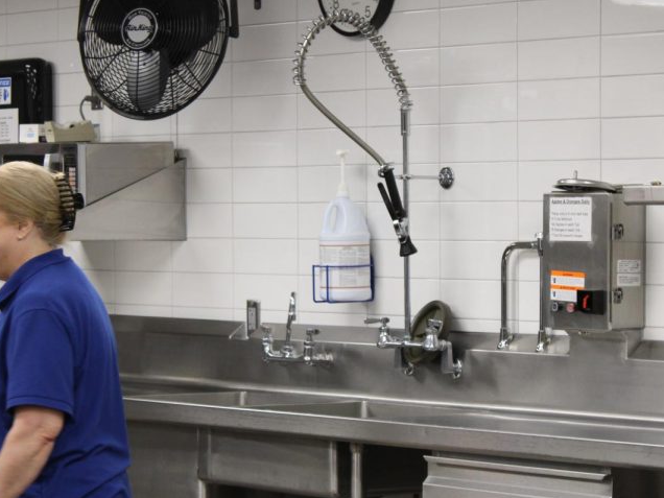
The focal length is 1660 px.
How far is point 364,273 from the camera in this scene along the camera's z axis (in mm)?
5205

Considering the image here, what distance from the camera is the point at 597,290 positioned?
451 cm

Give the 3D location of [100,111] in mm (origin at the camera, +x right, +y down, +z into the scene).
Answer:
(-852, -508, 6086)

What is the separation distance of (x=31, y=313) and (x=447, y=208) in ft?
7.64

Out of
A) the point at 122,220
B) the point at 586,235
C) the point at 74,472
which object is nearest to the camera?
the point at 74,472

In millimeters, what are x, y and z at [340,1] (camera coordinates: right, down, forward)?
(28, -794, 5329)

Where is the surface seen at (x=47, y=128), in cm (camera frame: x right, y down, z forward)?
(-99, -42, 577)

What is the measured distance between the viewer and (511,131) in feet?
16.2

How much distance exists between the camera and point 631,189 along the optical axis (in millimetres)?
4291

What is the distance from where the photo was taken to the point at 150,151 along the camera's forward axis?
5760mm

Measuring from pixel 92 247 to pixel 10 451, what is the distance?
3.34m

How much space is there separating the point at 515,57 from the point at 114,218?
156cm

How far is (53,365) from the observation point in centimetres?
293

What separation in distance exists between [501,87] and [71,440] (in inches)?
92.6

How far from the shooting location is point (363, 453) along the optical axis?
455cm

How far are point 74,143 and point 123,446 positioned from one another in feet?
8.73

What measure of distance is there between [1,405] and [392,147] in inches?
95.5

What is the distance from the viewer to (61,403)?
292 cm

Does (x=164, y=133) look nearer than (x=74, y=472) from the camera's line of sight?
No

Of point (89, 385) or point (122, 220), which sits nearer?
point (89, 385)

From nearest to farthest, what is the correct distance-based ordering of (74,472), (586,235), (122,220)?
(74,472)
(586,235)
(122,220)

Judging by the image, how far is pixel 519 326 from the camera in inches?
194

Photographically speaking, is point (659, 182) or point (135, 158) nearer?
point (659, 182)
